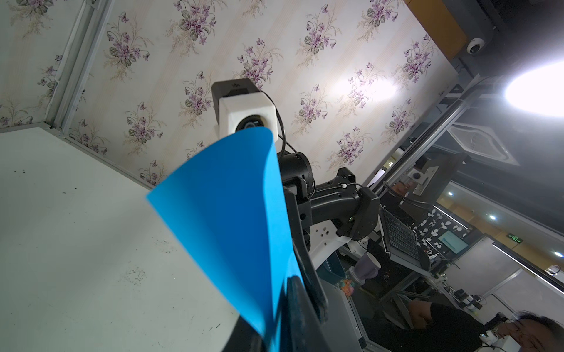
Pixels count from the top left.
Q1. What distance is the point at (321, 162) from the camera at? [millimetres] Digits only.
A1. 816

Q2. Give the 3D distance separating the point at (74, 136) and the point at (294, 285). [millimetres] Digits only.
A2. 926

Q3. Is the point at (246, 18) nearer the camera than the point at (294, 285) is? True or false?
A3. False

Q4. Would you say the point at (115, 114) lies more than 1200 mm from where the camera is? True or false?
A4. False

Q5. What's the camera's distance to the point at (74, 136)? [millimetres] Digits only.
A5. 669

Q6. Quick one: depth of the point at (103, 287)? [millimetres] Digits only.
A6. 383

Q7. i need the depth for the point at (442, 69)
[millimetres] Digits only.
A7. 745

